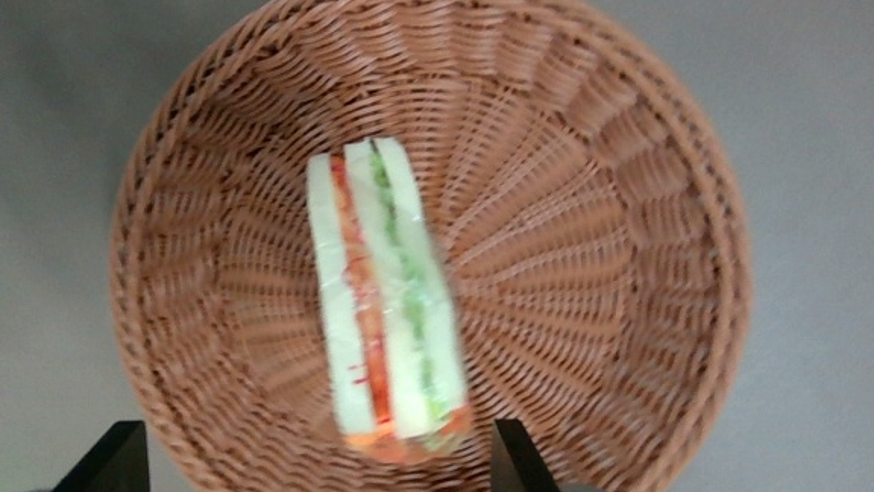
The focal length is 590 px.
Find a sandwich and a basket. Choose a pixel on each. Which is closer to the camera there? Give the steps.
Sandwich: at (386, 302), depth: about 22.5 cm
Basket: at (586, 257), depth: about 29.7 cm
Depths: 22.5 < 29.7
Answer: sandwich
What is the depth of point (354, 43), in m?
0.273
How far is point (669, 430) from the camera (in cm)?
27.5
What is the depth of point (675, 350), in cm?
27.8
